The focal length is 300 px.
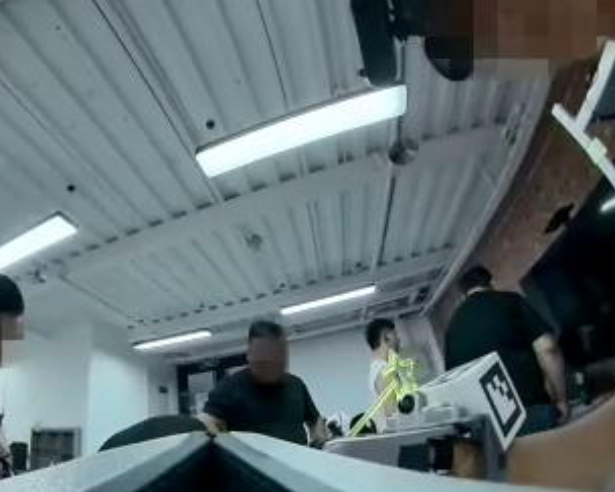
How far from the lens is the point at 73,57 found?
1.255m

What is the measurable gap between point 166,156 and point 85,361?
3.124m

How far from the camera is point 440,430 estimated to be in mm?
188

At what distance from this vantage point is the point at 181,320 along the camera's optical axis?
4.105 meters

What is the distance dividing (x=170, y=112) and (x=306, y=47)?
91.6 centimetres

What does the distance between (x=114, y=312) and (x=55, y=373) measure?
131.6 centimetres

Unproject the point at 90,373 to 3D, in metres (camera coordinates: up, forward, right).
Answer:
(-1.664, 3.072, -2.775)

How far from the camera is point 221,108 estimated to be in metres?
1.880

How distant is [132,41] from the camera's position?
4.420 feet

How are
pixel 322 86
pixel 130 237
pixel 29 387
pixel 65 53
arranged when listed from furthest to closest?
pixel 29 387, pixel 130 237, pixel 322 86, pixel 65 53

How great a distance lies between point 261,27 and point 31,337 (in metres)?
5.012

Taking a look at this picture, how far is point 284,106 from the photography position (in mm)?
2018

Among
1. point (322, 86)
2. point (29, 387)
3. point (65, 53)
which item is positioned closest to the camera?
point (65, 53)

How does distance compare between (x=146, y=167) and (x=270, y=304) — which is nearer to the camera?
(x=146, y=167)

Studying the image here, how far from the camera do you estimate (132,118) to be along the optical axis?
5.536 feet

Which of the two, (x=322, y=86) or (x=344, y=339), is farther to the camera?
(x=344, y=339)

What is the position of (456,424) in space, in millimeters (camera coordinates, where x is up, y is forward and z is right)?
(-116, 192, 109)

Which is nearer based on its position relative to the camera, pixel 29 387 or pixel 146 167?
pixel 146 167

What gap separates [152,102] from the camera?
1.668m

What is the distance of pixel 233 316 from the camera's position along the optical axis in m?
4.112

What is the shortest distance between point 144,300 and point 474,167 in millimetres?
4100

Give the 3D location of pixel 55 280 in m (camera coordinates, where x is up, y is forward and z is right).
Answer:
(-0.281, 2.299, -2.424)

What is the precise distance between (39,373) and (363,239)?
15.927 feet
